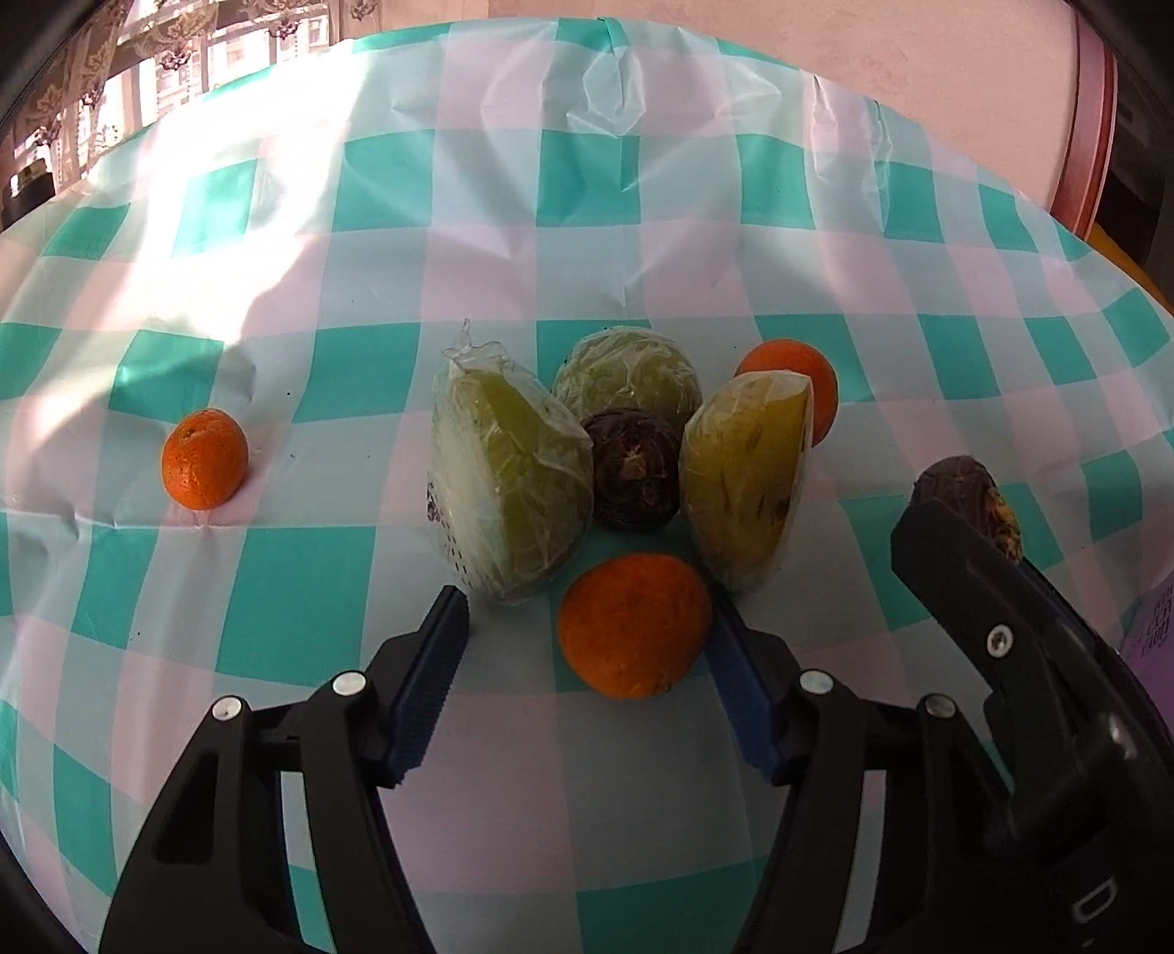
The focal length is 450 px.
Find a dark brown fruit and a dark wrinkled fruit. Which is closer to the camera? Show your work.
Dark brown fruit: at (963, 485), depth ≈ 7.5 cm
Dark wrinkled fruit: at (633, 445), depth ≈ 12.8 cm
Compare the depths: 7.5 < 12.8
Closer to the camera: dark brown fruit
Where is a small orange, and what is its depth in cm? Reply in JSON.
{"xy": [205, 452], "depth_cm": 12.5}
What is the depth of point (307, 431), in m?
0.167
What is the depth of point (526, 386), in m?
0.101
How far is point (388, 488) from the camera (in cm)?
15.1
